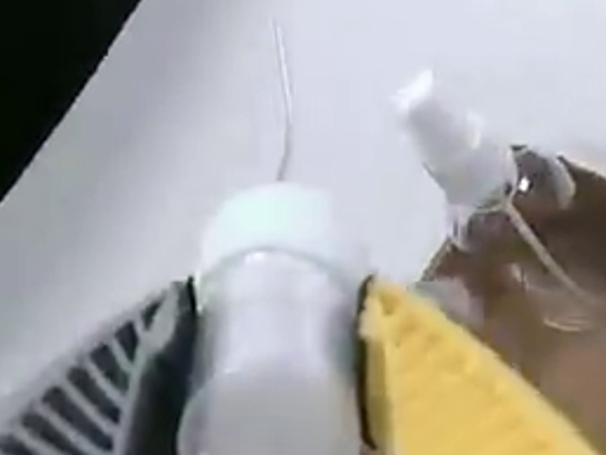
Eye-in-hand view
**Question:** depth of the spot at pixel column 240, row 341
Use cm.
**Answer:** 12.1 centimeters

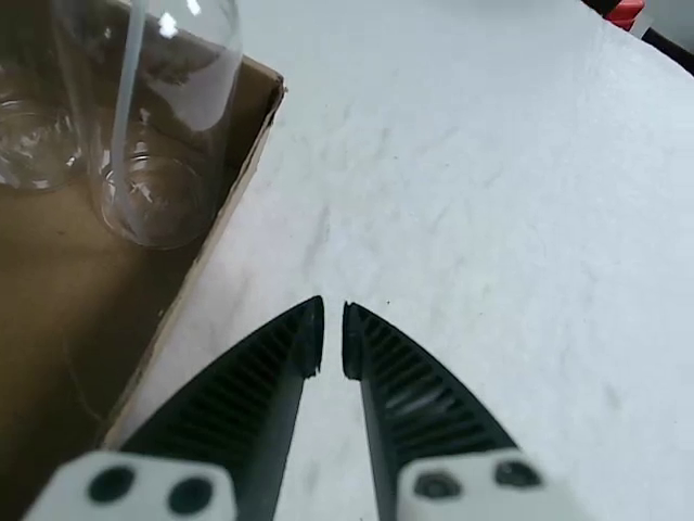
**Question:** depth of the table @ column 521, row 195
Use cm.
**Answer:** 26.8 centimeters

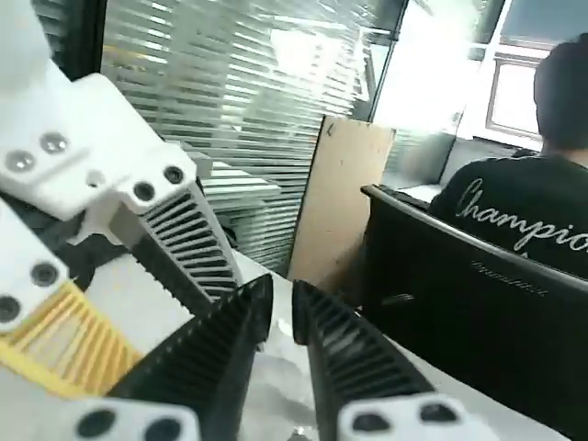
**Question:** depth of the leaning brown board @ column 344, row 203
Use cm.
**Answer:** 130.7 centimeters

